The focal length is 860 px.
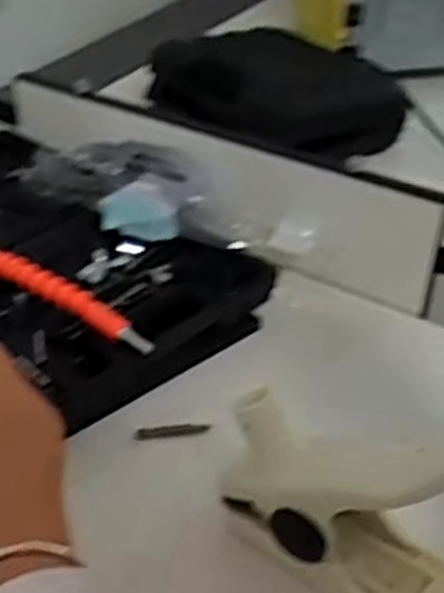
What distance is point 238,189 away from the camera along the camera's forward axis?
2.143ft

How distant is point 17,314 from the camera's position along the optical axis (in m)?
0.586

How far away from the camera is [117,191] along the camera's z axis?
2.214 feet

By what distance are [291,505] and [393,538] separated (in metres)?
0.067

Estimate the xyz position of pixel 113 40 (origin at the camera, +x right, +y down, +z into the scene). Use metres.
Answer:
(-0.136, -0.315, 1.084)

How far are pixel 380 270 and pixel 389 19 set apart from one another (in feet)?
1.301

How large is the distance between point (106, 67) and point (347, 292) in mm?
593

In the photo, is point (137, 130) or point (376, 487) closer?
point (376, 487)

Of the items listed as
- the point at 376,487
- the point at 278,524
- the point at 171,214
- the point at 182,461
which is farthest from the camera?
the point at 171,214

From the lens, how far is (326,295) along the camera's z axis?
655 mm

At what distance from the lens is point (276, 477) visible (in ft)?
1.435

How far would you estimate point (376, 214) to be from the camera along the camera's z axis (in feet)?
2.040

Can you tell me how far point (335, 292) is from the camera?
2.152ft

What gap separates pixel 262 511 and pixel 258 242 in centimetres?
24.2

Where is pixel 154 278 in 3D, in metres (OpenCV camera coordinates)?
(-0.051, -0.013, 0.643)

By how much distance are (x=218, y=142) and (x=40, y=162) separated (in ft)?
0.459

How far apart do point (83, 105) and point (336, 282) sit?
26.4 centimetres

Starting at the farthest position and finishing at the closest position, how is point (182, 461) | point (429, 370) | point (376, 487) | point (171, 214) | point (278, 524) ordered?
point (171, 214), point (429, 370), point (182, 461), point (278, 524), point (376, 487)

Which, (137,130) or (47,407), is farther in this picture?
(137,130)

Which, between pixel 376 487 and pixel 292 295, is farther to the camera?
pixel 292 295

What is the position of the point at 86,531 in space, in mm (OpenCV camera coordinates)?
(-78, 136, 481)

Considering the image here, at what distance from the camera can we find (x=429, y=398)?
1.998 ft

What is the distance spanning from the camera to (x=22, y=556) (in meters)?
0.320
